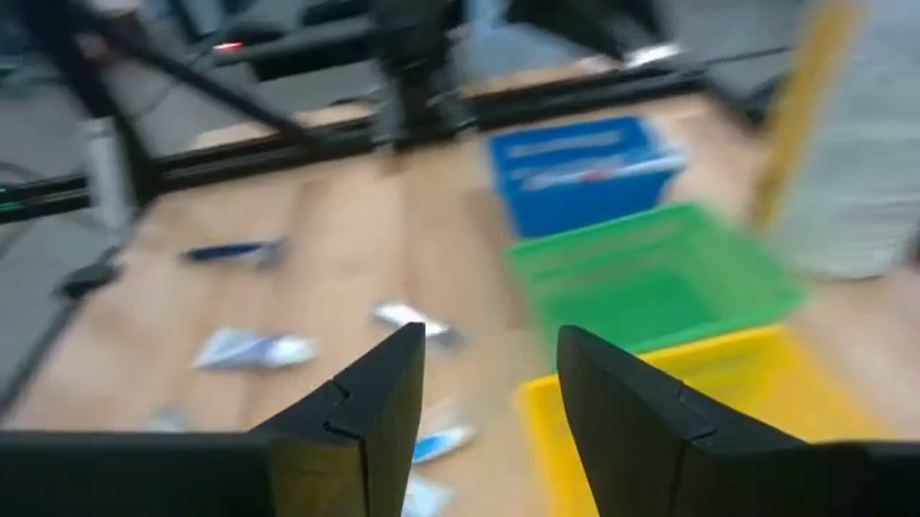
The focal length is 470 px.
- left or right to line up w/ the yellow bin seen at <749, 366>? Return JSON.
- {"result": "right"}
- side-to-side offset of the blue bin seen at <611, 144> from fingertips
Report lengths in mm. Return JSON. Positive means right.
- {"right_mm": 147}
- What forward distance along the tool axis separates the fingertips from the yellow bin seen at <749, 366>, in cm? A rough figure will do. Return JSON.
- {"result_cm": 13}
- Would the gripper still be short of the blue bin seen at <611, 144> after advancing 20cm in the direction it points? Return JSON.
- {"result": true}
